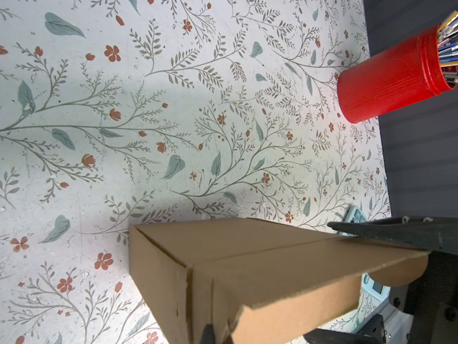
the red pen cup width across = 3.9 inches
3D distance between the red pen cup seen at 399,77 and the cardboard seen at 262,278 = 18.6 inches
